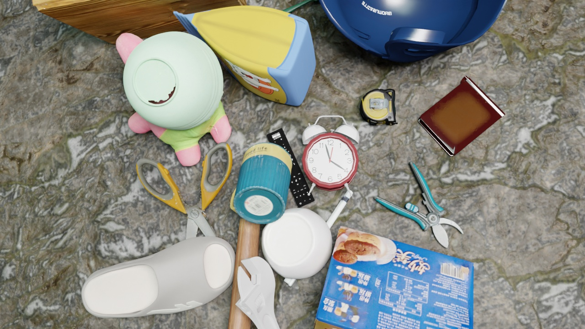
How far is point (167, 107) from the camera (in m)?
0.655
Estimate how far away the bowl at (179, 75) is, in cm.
61.4
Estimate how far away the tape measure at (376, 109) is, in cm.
70.9
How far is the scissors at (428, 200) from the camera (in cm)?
68.2
